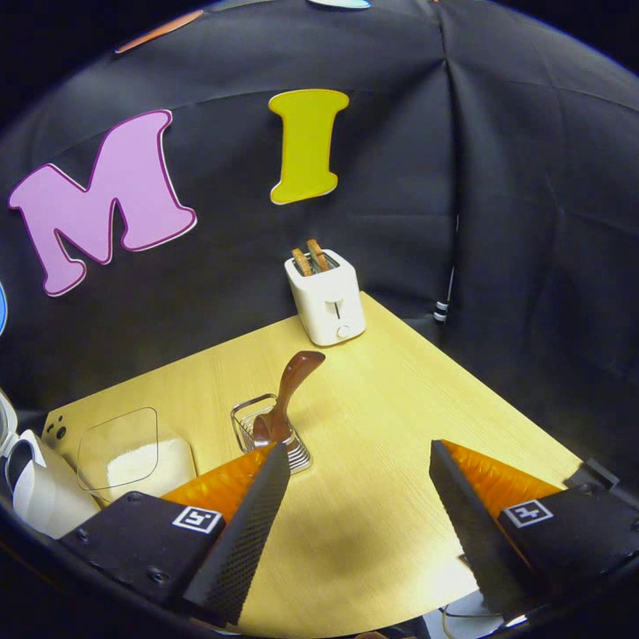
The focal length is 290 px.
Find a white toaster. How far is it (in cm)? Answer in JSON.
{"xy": [328, 296], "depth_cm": 52.9}
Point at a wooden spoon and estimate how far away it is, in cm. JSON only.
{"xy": [291, 386], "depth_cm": 30.4}
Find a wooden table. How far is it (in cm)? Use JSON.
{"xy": [381, 390], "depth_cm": 47.6}
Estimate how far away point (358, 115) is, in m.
0.45
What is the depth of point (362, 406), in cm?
45.3
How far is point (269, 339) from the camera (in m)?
0.67
